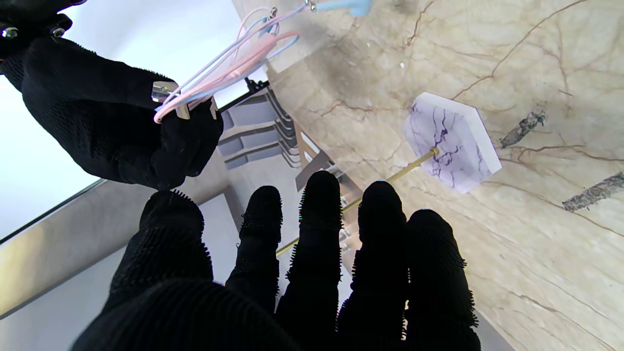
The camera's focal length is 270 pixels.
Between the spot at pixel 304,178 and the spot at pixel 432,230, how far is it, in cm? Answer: 65.0 cm
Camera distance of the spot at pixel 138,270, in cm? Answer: 6.5 cm
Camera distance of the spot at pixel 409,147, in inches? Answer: 12.5 in
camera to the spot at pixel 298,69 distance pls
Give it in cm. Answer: 52.4 cm
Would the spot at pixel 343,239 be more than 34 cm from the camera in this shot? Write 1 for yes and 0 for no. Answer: 1
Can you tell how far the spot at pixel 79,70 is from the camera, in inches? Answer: 5.6 in
